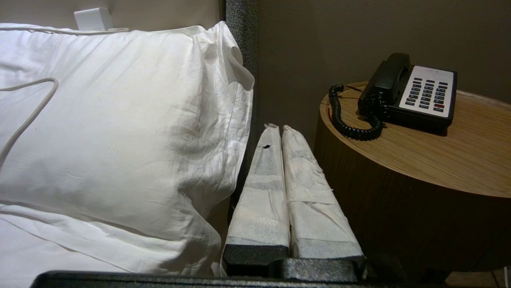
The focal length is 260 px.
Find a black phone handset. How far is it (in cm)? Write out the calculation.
Pixel: (393, 102)
Endpoints: (330, 104), (455, 85)
Size in pixels = √((455 − 330)² + (104 − 85)²) = 126 px
Physical size ≈ 23.7 cm
Distance from the camera = focal length × physical size ÷ size in pixels = 260 × 23.7 ÷ 126 = 48.9 cm
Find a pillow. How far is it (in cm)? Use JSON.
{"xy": [121, 167], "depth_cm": 27.8}
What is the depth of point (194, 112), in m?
0.362
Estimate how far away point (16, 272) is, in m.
0.233
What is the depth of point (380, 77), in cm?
48.6
